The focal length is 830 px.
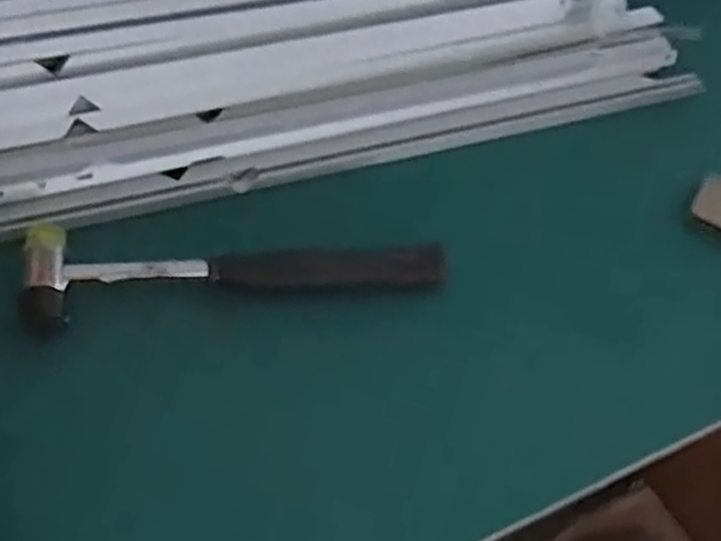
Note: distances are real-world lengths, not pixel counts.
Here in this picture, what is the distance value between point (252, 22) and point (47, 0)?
0.398 ft

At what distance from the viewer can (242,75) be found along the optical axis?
0.51 m

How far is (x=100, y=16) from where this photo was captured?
460 mm

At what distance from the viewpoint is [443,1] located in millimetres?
556

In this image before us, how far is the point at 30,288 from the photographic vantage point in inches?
16.75

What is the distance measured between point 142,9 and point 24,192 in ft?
0.41

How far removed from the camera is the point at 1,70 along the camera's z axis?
443 mm

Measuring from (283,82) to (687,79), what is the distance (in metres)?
0.30

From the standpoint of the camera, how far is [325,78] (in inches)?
21.18

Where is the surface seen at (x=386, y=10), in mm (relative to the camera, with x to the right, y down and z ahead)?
(12, -161, 544)

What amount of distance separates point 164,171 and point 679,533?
0.58 m

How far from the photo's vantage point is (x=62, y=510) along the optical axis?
0.51 metres

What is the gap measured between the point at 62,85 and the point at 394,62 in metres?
0.21

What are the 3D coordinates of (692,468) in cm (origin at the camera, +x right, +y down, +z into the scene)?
(30.8, 18.9, 82.7)

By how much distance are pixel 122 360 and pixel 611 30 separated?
15.83 inches

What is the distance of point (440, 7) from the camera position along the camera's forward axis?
557 mm

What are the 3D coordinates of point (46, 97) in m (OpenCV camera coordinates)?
(-0.179, -0.098, 0.456)

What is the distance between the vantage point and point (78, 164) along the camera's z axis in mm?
473
